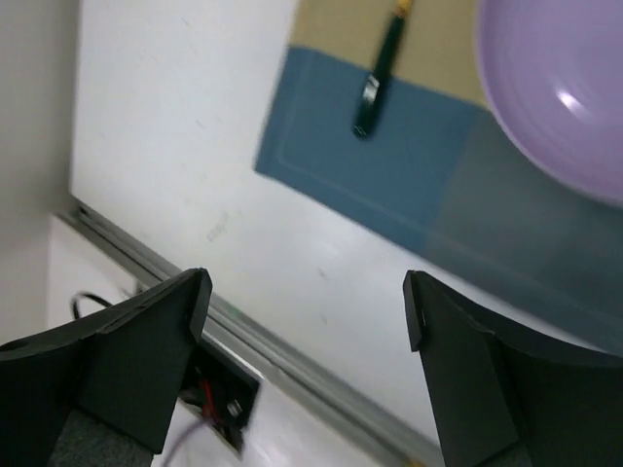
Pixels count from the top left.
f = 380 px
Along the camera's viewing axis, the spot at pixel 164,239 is 42.9 cm out.
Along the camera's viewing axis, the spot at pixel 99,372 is 8.2 cm out.
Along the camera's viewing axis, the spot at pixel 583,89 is 21.2 cm out.
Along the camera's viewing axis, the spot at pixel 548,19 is 21.4 cm out.
